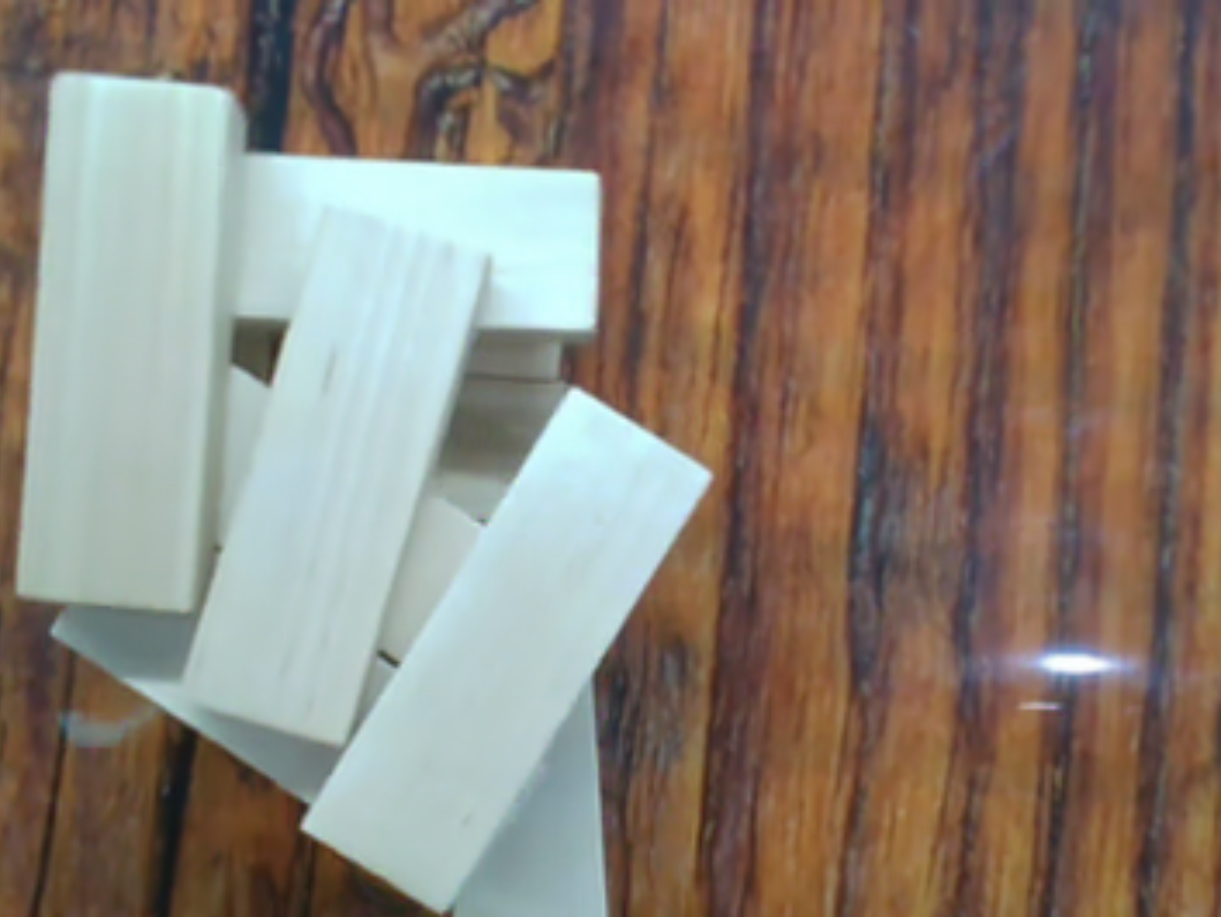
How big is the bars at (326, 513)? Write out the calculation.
True size ≈ 7.5 cm
Opposite edges: (266, 723), (409, 232)
Size in pixels = √((409 − 266)² + (723 − 232)²) = 511 px
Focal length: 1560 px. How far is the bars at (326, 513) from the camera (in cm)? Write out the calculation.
Distance = focal length × true size / size in pixels = 1560 × 7.5 / 511 = 22.9 cm
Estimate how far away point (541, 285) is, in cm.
22.9
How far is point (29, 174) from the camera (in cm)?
31.0
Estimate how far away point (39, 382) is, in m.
0.225
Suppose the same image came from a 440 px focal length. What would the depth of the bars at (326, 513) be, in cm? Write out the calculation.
Distance = focal length × true size / size in pixels = 440 × 7.5 / 511 = 6.5 cm
